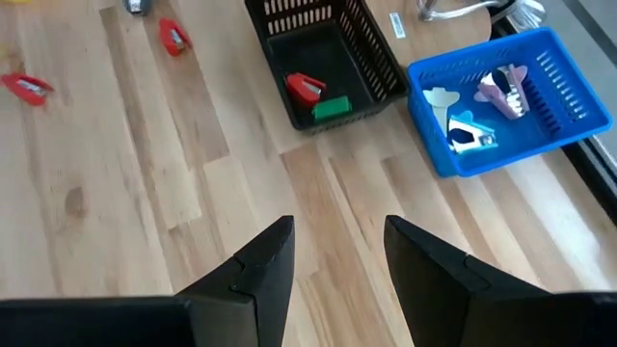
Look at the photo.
If the camera pans steadily, which direction, right or left, keeps the blue bin at (540, 107) in view the longest?
A. left
B. right
Answer: B
If you guide a person sharing the camera's view toward the blue bin at (540, 107) by clock directions, with 12 straight ahead, is it closer to 3 o'clock or 9 o'clock?
A. 3 o'clock
B. 9 o'clock
Answer: A
